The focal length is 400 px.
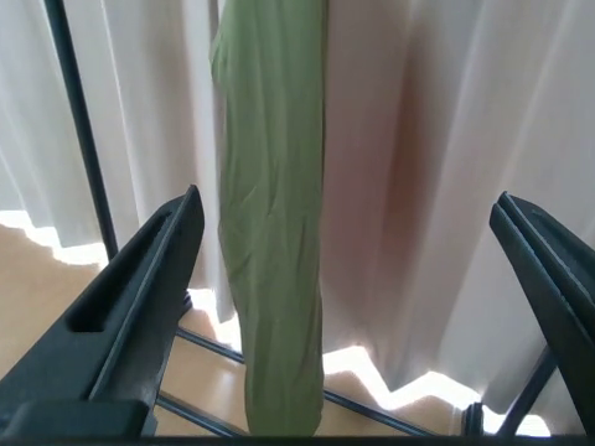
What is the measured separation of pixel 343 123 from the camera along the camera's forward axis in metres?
0.63

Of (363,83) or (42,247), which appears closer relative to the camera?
(363,83)

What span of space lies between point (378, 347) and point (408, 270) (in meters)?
0.24

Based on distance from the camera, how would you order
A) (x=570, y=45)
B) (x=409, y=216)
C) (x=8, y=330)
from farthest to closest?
(x=8, y=330), (x=409, y=216), (x=570, y=45)

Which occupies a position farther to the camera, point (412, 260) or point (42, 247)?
point (42, 247)

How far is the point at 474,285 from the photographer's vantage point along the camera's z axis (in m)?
0.74

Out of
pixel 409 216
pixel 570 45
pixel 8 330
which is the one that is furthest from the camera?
pixel 8 330

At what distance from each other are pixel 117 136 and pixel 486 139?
2.264 feet

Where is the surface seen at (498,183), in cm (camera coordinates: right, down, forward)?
(32.6, -6.3, 63.0)

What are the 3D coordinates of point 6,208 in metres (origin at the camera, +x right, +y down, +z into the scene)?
(-0.759, -0.037, 1.091)

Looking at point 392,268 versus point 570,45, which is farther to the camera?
point 392,268

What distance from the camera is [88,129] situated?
0.75 m

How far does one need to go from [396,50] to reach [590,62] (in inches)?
9.96

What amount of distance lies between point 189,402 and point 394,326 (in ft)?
1.47

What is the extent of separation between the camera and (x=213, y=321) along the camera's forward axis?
0.97m

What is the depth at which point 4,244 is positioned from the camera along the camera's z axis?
116.0 cm

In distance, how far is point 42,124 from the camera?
2.838 ft

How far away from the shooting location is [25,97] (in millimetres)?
827

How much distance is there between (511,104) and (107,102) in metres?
0.71

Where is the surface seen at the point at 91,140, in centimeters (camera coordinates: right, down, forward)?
(-37.7, -15.2, 75.9)

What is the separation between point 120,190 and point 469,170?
2.346 feet

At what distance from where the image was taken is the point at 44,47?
0.76 metres

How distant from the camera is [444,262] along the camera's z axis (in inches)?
29.20
